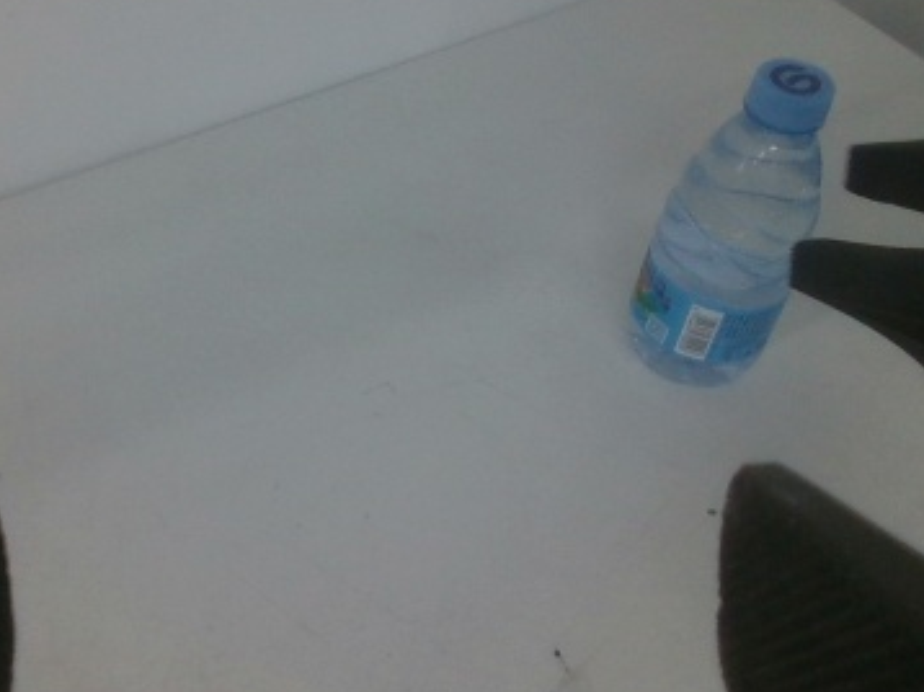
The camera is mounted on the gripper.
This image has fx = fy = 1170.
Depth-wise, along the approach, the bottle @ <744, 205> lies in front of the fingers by 14 in.
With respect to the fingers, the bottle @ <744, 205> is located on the right.
